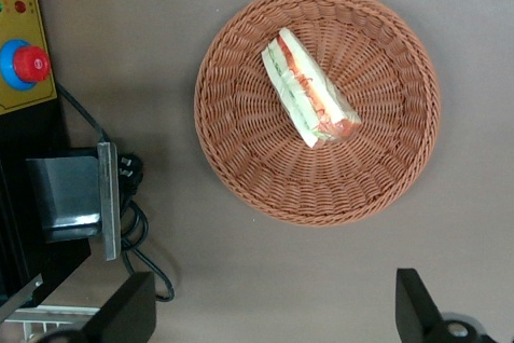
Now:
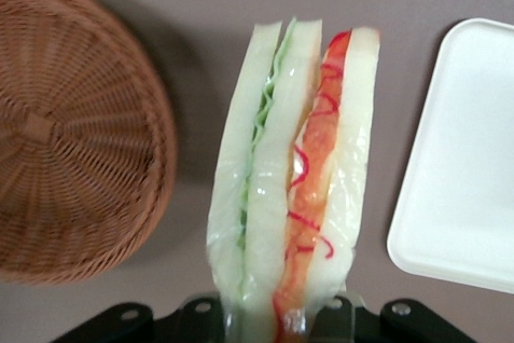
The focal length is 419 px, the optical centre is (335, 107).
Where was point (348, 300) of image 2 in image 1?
on the gripper
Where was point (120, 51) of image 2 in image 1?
[394, 27]
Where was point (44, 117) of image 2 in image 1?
hidden
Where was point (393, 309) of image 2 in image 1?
on the gripper
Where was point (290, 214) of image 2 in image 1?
out of view
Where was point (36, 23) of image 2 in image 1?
[305, 28]
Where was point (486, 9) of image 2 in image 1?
out of view
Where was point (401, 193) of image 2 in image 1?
out of view
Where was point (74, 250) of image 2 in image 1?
[360, 193]
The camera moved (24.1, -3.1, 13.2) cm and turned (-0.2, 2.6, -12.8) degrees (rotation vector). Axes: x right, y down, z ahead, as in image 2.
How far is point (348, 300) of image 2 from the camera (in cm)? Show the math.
In image 1: it moves with the camera, so can't triangulate
Estimated depth ≈ 11.6 cm
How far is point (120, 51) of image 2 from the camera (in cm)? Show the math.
In image 1: (394, 27)
Lens distortion: small
Corrected for the turn = (394, 27) rotated by (0.2, -2.6, 12.8) degrees = (391, 39)
Shift in x = 391 - 120 = 271 px
Pixels from centre = 391 - 335 = 56 px
Depth = (focal length · move right - pixels from centre · move ahead) / shift = (419 · 24.1 - 56 · 13.2) / 271 = (10097.9 - 739.2) / 271 = 9358.7 / 271 = 34.5 cm
